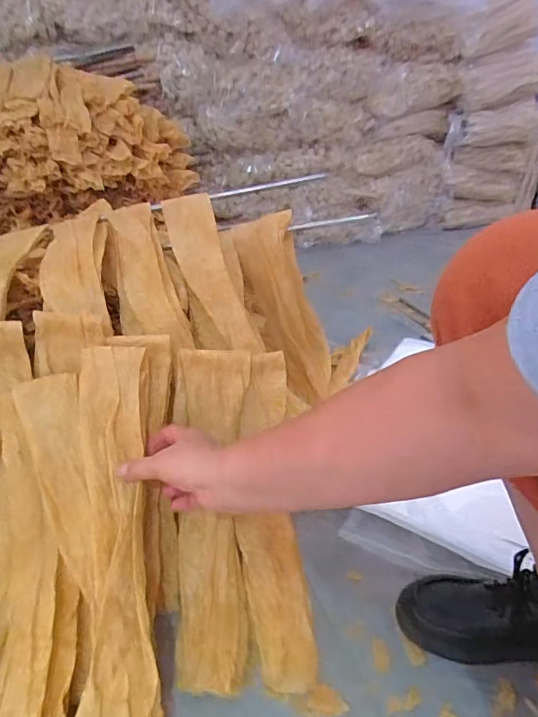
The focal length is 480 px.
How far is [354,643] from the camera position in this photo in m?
0.551

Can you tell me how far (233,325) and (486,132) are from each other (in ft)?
5.428

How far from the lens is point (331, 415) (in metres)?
0.354

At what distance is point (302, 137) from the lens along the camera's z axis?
1.477 meters

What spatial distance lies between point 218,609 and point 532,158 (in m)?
2.067

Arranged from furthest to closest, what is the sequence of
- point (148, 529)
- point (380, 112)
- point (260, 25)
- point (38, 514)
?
1. point (380, 112)
2. point (260, 25)
3. point (148, 529)
4. point (38, 514)

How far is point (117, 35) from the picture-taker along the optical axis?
1.224 meters

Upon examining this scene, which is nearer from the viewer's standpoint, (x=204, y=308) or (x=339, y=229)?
(x=204, y=308)

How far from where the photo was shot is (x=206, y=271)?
0.604 meters

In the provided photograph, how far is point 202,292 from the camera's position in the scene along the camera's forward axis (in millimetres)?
597

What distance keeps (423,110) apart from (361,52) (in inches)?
12.51

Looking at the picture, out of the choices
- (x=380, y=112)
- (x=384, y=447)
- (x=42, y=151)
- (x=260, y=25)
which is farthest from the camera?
(x=380, y=112)

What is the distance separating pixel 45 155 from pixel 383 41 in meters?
1.114

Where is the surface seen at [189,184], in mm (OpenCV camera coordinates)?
(-175, -377, 1042)

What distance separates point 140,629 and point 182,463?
0.572 ft

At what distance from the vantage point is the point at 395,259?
1.812 metres

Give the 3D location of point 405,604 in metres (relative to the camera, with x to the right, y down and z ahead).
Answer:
(0.159, 0.289, 0.558)

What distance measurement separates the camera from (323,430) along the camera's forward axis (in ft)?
1.160

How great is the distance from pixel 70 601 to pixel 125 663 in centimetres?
9.2

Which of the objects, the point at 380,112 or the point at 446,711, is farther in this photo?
the point at 380,112

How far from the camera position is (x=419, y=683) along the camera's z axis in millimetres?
518

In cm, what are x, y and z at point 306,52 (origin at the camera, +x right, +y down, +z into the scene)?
(10.4, -87.7, 140.2)

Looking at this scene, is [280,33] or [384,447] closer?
[384,447]
